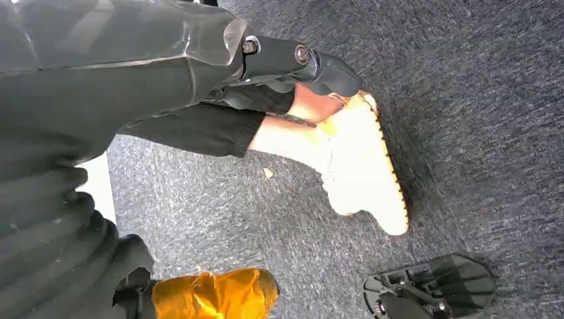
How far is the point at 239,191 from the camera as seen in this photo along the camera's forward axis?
84.5 centimetres

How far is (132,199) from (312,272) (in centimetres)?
93.4

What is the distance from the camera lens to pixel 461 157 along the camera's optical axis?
0.510m

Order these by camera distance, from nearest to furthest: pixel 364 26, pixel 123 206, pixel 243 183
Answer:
pixel 364 26 < pixel 243 183 < pixel 123 206

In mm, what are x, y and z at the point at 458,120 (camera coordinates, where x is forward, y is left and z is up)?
(516, -313, 74)

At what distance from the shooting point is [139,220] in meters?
1.196

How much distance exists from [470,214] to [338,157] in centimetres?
25.6

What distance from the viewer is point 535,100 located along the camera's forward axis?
45.3cm

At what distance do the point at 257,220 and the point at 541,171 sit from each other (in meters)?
0.618

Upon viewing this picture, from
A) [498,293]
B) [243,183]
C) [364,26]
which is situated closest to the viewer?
[498,293]

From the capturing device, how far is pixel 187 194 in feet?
3.285

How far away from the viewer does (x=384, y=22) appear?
608mm

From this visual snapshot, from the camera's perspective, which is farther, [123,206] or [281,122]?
[123,206]

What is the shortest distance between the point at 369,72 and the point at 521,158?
32.2cm

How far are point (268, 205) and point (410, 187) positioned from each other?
0.371 metres

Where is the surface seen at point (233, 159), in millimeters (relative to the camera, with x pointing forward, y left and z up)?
(869, 164, 4)

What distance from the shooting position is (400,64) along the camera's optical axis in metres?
0.583

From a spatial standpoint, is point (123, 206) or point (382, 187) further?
point (123, 206)

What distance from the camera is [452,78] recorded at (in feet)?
1.722

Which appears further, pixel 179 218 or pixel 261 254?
pixel 179 218

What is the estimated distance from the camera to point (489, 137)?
48.7 centimetres

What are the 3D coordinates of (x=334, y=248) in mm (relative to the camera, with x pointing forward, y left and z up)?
(651, -110, -201)

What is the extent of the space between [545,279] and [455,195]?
0.172 meters
